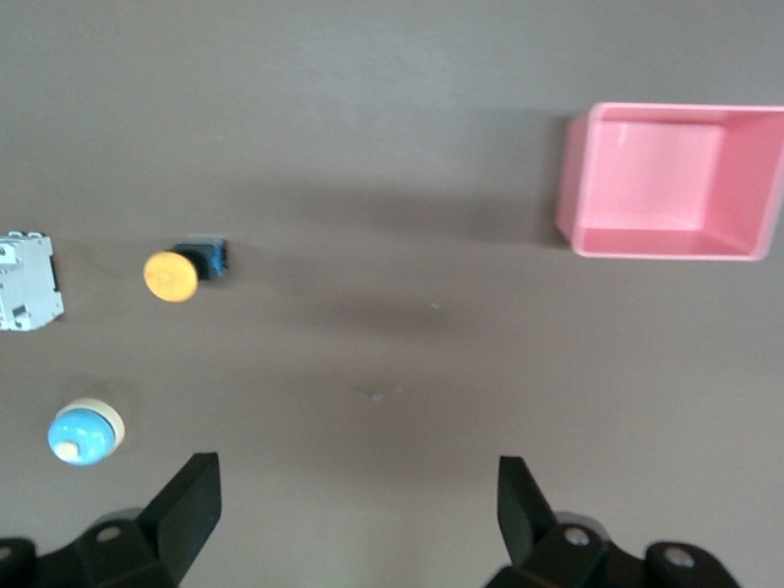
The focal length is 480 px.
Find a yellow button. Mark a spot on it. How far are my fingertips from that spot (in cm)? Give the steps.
Where the fingertips would meet: pixel (363, 468), depth ≈ 16.4 cm
Yellow button: pixel (169, 272), depth ≈ 35.3 cm
Ahead = object depth - fingertip depth = 35.3 - 16.4 = 18.9 cm
Right of the fingertips ≈ -15.8 cm
Down from the fingertips ≈ -7.7 cm
Total distance = √(ahead² + right² + down²) = √(18.9² + (-15.8)² + (-7.7)²) = 25.8 cm
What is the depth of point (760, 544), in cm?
53.4
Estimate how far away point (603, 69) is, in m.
0.38
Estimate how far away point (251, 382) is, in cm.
46.9
